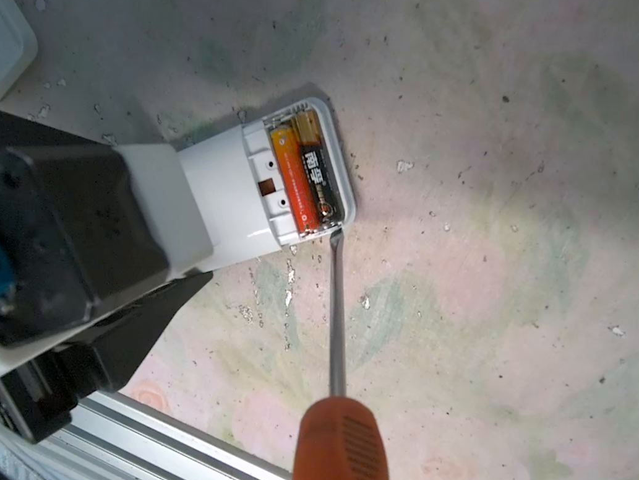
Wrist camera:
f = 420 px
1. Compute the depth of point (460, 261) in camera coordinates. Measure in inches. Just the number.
7.4
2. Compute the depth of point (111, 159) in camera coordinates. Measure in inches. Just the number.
3.7
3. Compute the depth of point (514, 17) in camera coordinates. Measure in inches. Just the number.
6.5
